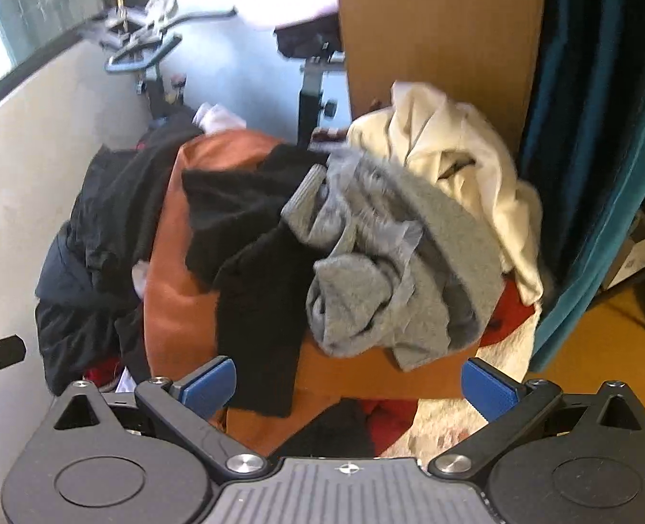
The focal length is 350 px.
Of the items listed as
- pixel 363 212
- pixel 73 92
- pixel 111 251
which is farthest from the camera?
pixel 73 92

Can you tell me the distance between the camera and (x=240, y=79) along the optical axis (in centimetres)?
114.8

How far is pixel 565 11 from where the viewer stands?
30.2 cm

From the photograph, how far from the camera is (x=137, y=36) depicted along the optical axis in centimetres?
80.0

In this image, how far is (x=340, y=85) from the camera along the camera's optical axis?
2.700ft

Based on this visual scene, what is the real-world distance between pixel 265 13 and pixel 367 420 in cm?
80.8

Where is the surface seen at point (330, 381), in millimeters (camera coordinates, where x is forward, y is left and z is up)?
(386, -8, -135)

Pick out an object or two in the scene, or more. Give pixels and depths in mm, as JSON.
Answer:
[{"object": "rust-orange garment", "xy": [178, 284], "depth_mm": 400}, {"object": "cream garment", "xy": [446, 150], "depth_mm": 407}, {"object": "teal curtain", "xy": [599, 150], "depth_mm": 363}, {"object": "wooden panel", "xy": [441, 31], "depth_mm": 411}, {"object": "grey knit", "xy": [393, 265], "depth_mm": 356}]

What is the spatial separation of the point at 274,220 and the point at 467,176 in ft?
0.789

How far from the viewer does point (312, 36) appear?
0.671m

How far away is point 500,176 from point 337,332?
261 mm

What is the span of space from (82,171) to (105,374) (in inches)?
42.09

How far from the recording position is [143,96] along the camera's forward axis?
1271 mm

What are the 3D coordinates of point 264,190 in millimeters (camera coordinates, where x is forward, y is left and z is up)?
(417, 70, 86)

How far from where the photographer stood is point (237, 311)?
0.382m

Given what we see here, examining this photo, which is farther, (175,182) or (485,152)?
(175,182)

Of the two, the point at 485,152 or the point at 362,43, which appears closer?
the point at 485,152

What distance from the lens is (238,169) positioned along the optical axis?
0.454m
